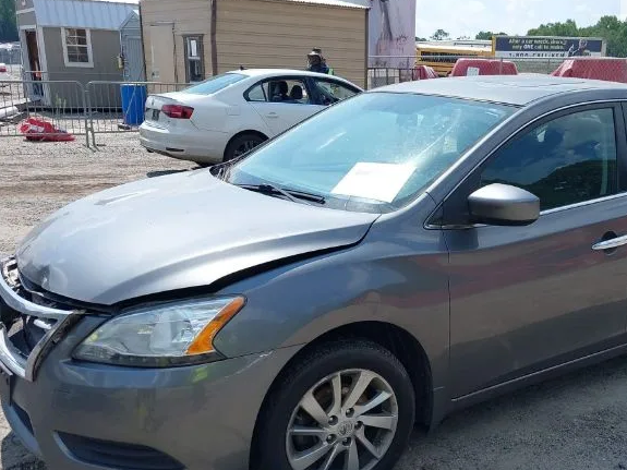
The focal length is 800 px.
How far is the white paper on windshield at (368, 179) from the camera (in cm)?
377.0
